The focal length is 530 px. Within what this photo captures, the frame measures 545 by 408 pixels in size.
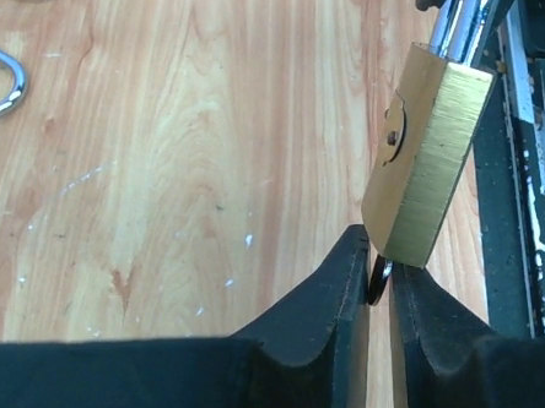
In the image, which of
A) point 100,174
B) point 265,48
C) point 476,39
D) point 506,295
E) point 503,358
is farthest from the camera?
point 265,48

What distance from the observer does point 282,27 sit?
36.3cm

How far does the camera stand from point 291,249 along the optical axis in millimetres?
309

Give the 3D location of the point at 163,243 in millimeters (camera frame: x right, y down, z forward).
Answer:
(-59, 22, 316)

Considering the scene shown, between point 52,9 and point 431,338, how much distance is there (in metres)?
0.37

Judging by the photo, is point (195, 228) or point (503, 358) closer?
point (503, 358)

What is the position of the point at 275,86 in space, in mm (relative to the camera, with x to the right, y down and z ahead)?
(3, -76, 347)

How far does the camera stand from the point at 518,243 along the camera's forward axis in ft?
1.04

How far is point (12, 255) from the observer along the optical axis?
31.9cm

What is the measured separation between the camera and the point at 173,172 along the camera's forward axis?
0.33 metres

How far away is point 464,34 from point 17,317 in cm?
28.6

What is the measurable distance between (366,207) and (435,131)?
30 mm

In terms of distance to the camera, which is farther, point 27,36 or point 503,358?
point 27,36

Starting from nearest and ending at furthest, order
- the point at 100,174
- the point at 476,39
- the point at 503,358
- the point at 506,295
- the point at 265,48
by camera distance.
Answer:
the point at 503,358 → the point at 476,39 → the point at 506,295 → the point at 100,174 → the point at 265,48

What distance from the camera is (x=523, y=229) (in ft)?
1.03

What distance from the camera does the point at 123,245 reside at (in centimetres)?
31.7

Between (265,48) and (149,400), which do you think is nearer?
(149,400)

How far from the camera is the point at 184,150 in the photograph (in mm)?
335

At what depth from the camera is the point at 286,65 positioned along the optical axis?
13.86 inches

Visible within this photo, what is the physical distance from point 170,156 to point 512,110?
0.23m

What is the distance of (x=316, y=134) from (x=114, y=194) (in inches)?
4.81

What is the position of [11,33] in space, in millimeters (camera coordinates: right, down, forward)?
(-163, -110, 371)

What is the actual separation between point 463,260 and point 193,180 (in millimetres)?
166
